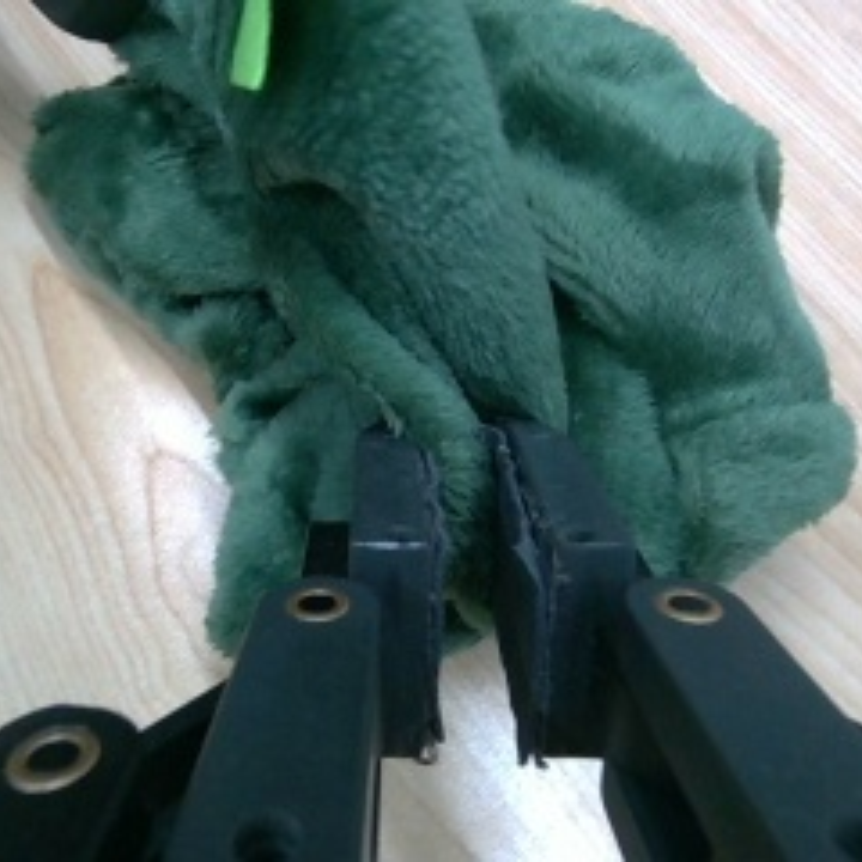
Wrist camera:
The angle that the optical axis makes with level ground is 62°.
